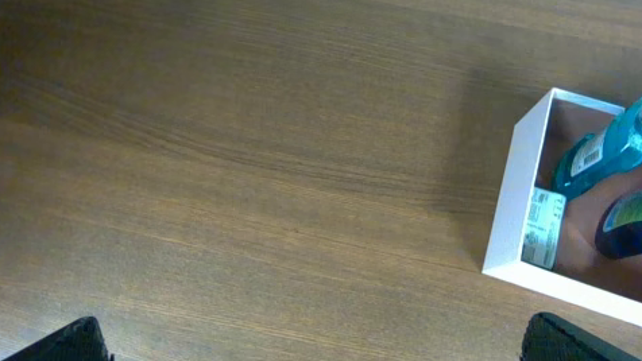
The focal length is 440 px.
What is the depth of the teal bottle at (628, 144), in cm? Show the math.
True size ≈ 4.6 cm
Opposite edges: (612, 120), (641, 163)
Size in the image = √((641 − 612)² + (163 − 120)²) = 52 px
Depth = focal length × true size / size in the image = 440 × 4.6 / 52 = 38.9 cm
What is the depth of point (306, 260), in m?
0.486
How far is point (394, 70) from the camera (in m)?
0.561
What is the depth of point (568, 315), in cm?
46.7
